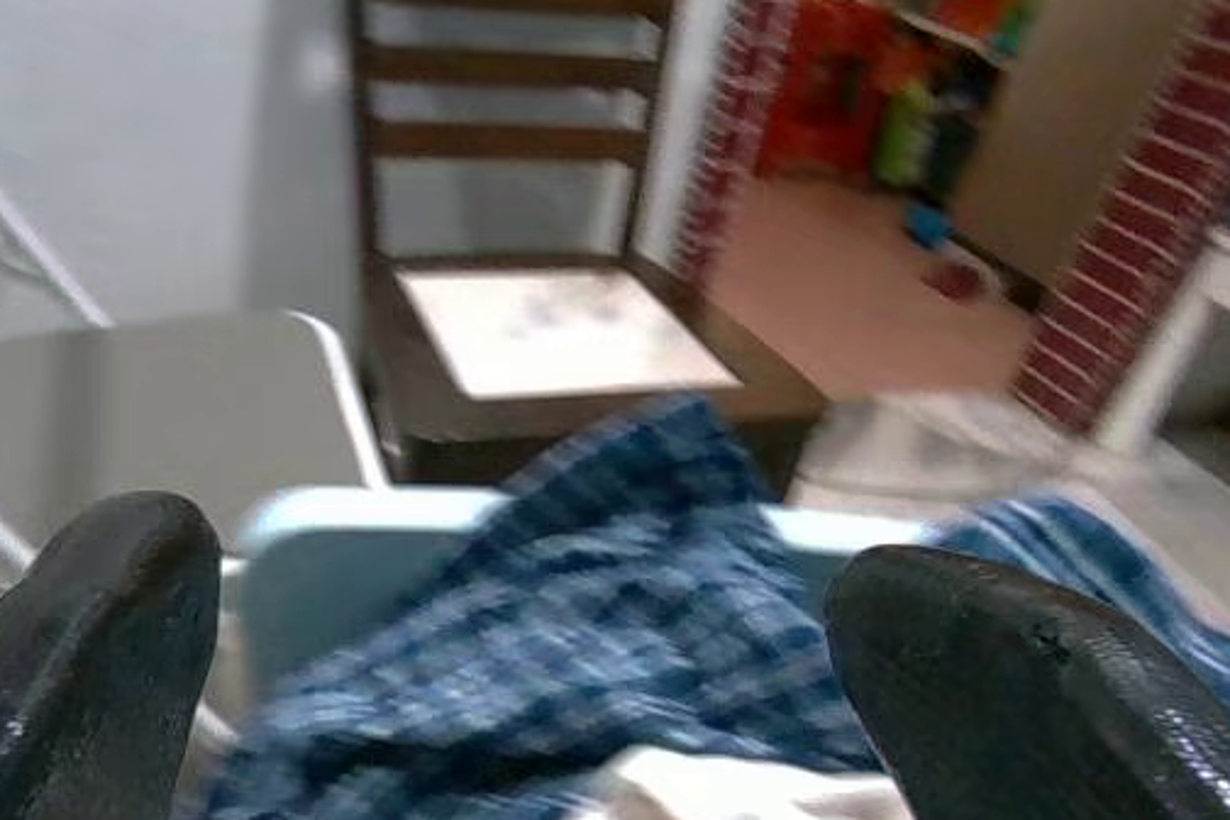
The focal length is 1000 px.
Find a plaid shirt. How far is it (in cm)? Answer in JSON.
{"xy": [625, 608], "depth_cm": 32.0}
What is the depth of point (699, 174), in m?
1.296
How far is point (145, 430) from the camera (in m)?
0.823
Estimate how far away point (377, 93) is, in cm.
106.2
